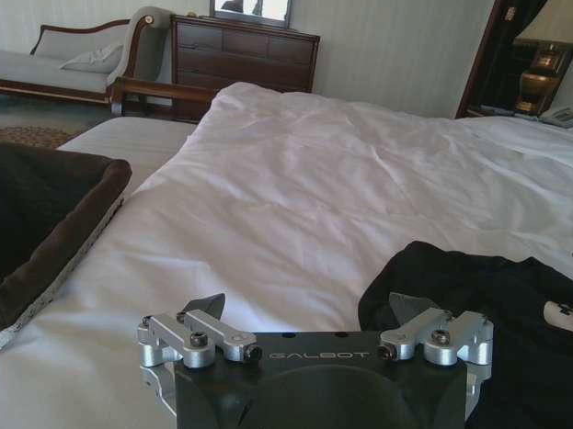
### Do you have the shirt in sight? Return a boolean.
True

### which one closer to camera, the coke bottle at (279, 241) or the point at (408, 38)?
Coke bottle not found

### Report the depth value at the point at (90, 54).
2.64m

